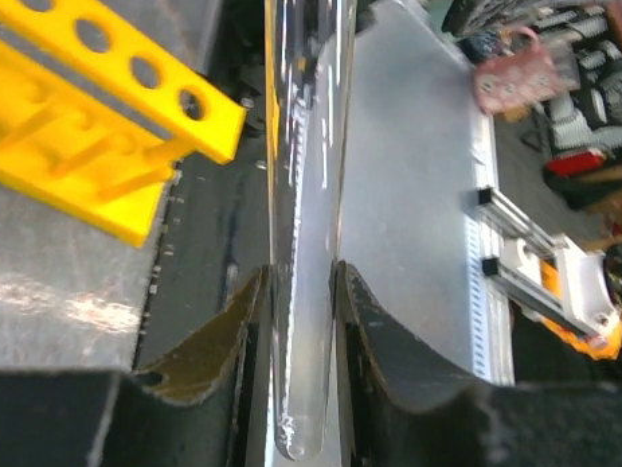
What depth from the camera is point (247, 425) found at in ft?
0.222

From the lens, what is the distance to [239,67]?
1.483 feet

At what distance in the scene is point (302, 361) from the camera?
13.5 cm

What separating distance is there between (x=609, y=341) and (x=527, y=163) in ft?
5.480

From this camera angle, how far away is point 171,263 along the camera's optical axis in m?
0.376

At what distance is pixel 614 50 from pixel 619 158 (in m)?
0.794

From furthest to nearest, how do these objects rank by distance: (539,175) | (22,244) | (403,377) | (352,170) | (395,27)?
1. (539,175)
2. (395,27)
3. (352,170)
4. (22,244)
5. (403,377)

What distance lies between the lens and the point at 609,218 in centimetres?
434.4

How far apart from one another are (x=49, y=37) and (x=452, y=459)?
0.883ft

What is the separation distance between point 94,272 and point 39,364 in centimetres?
6.2

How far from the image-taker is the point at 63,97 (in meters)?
0.322

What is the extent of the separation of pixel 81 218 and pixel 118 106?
3.50 inches

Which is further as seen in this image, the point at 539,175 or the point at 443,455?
the point at 539,175

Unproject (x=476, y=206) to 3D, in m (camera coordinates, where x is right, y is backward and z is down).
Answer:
(0.250, -0.797, -0.041)

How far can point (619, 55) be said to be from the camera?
3.709m

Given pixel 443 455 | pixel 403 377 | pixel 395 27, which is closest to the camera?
pixel 443 455

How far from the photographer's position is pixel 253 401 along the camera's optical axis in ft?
0.231

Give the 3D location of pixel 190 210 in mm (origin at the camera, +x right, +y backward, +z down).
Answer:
(-91, -397, -17)

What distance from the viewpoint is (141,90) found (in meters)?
0.276

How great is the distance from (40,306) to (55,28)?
15.5 centimetres

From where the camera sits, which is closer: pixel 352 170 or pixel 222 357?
pixel 222 357

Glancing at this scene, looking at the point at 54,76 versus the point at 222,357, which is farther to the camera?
the point at 54,76

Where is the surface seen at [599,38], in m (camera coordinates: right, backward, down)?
(1.959, -3.481, -1.321)
